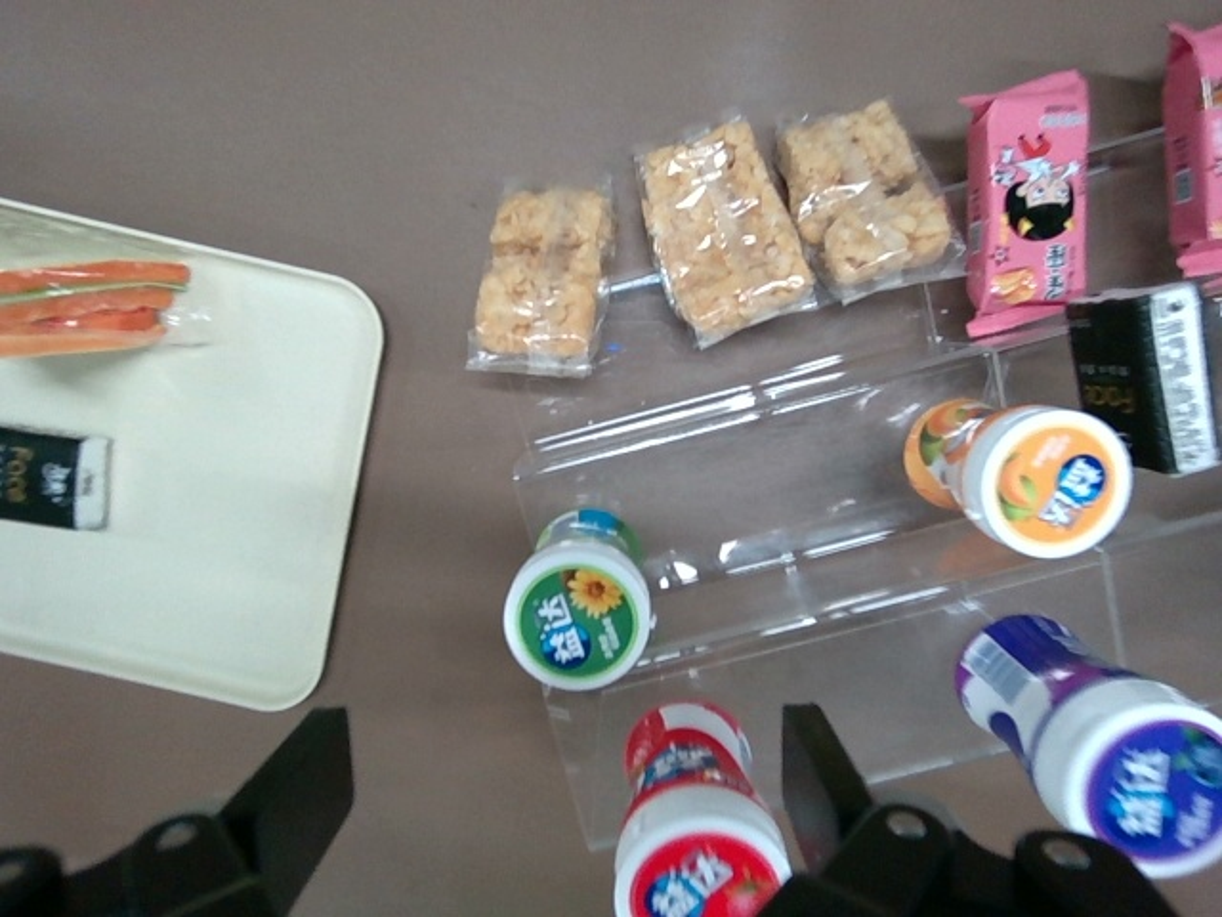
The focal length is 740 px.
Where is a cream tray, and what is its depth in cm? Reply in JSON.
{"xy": [212, 497], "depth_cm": 44.0}
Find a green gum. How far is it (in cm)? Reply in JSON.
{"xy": [575, 608], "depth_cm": 27.1}
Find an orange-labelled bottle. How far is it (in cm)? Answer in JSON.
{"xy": [1022, 476], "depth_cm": 26.2}
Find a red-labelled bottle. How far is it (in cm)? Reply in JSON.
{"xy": [699, 841], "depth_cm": 21.5}
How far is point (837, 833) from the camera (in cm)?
10.4
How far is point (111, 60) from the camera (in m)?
0.411
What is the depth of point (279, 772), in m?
0.113
